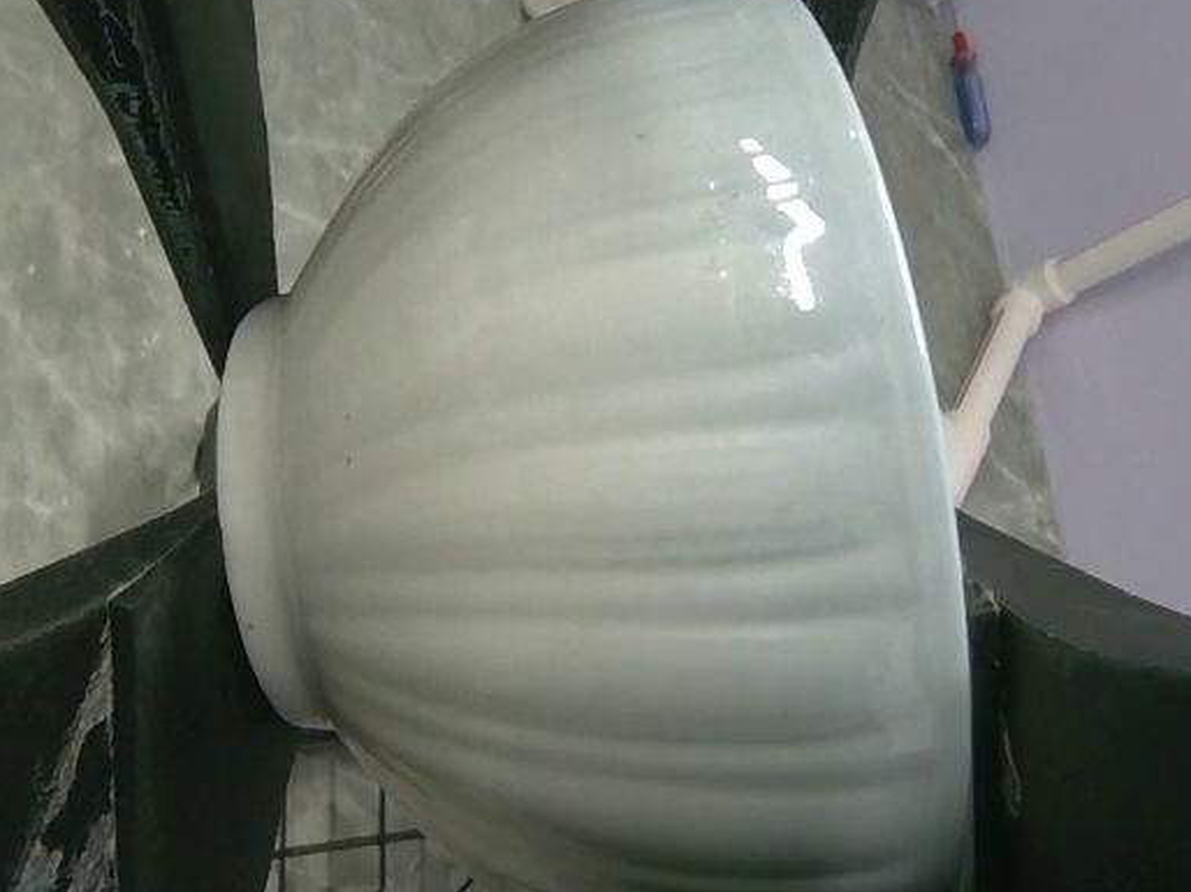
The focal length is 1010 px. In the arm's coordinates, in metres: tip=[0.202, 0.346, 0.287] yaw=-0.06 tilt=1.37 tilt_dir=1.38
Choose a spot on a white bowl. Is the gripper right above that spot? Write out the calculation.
White bowl: pixel (592, 524)
Where the gripper would land: (191, 678)
Error right in the image ≈ -0.032 m (measured in the arm's xy plane; from this camera angle, the point appears right of the landing spot)
Error up in the image ≈ -0.029 m (measured in the arm's xy plane; from this camera angle, the point appears above the landing spot)
Image right, in the arm's axes = (cos(yaw), sin(yaw)) = (cos(-0.06), sin(-0.06)) = (0.998, -0.060)
Image up, in the arm's axes = (-sin(yaw), cos(yaw)) = (0.060, 0.998)
Move = error right * image right + error up * image up = -0.032 * (0.998, -0.060) + (-0.029) * (0.060, 0.998) = (-0.034, -0.027) m
New position = tip + move = (0.202, 0.346) + (-0.034, -0.027) = (0.168, 0.319) m
Length of the move = sqrt((-0.034)^2 + (-0.027)^2) = 0.043 m
Lined up (within 0.02 m)? 0.043 >= 0.02, so no
